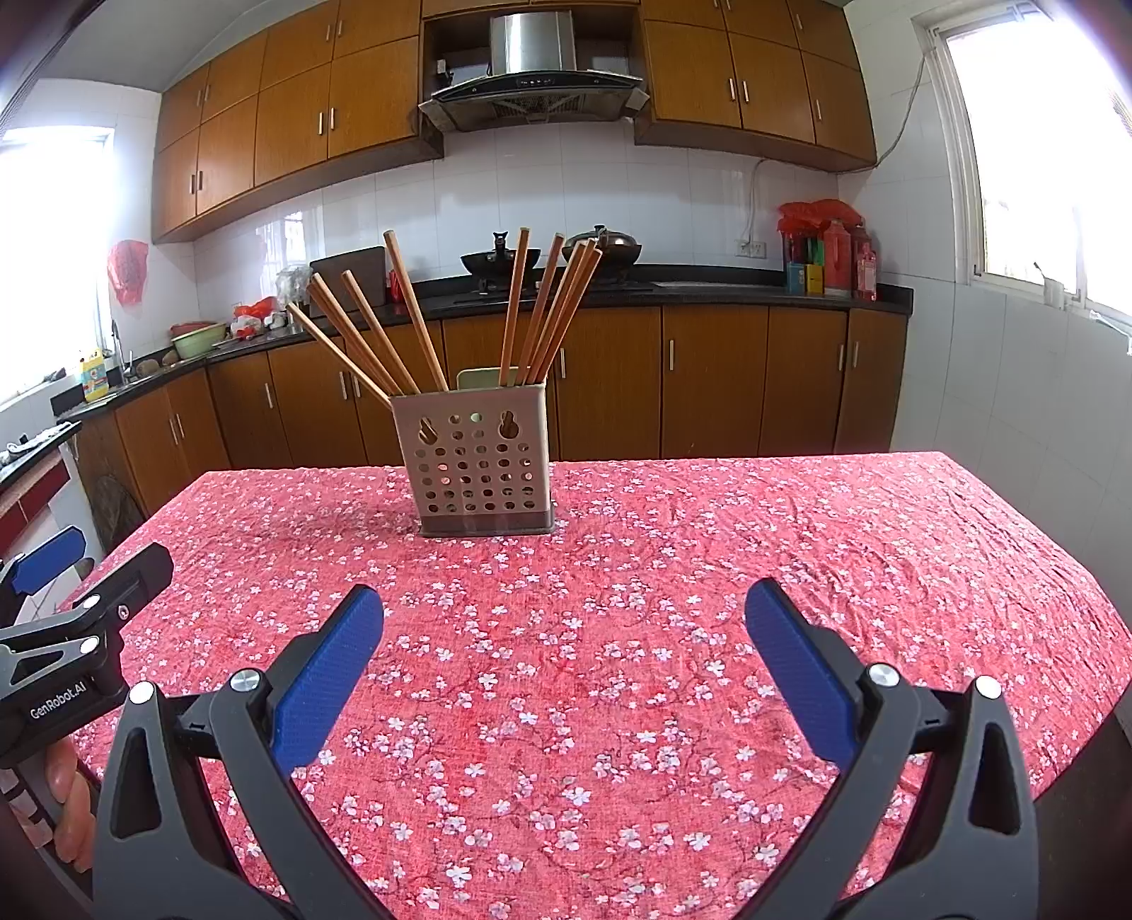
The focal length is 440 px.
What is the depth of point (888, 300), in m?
1.458
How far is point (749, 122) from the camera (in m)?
1.250
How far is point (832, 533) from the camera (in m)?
0.367
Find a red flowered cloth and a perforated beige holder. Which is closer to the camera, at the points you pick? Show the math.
Red flowered cloth: pixel (564, 729), depth ≈ 21.4 cm
Perforated beige holder: pixel (473, 449), depth ≈ 36.2 cm
Compare the depths: 21.4 < 36.2
Closer: red flowered cloth
